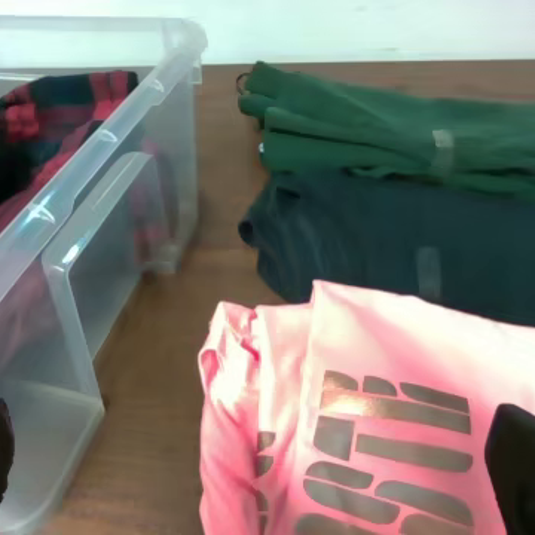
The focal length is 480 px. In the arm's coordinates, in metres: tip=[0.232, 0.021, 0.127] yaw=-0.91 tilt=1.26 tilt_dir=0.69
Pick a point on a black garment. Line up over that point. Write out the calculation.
Black garment: at (468, 250)
Spot straight below the gripper: below the picture
Error right in the picture ≈ 0.121 m
Error up in the picture ≈ 0.169 m
Picture right, in the arm's axes = (cos(yaw), sin(yaw)) = (cos(-0.91), sin(-0.91)) = (0.614, -0.790)
Picture up, in the arm's axes = (-sin(yaw), cos(yaw)) = (0.790, 0.614)
Move = error right * picture right + error up * picture up = 0.121 * (0.614, -0.790) + 0.169 * (0.790, 0.614) = (0.208, 0.008) m
Goal = tip + move = (0.232, 0.021) + (0.208, 0.008) = (0.440, 0.029) m
Distance to move = sqrt(0.208^2 + 0.008^2) = 0.208 m
Already lined up (within 0.02 m)? 0.208 >= 0.02, so no
